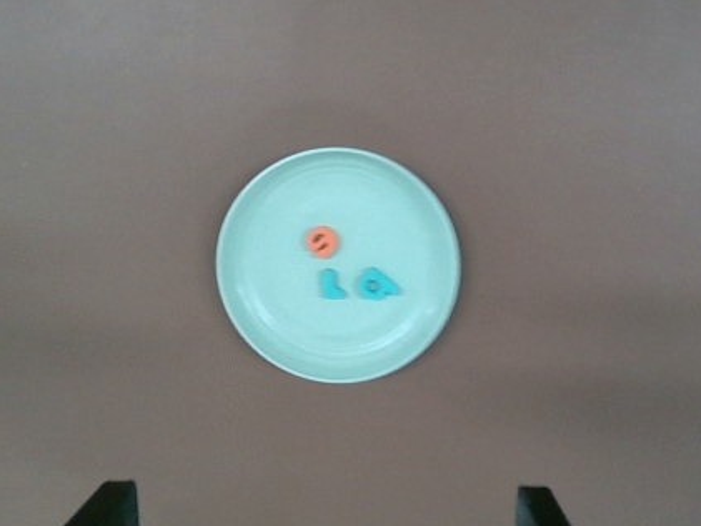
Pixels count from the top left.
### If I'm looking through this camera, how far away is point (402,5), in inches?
About 20.0 in.

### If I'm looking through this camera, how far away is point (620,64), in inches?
About 19.9 in.

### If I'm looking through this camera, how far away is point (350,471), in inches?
About 23.3 in.

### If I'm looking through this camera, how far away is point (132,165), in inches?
About 21.7 in.

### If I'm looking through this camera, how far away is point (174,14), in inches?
About 20.6 in.

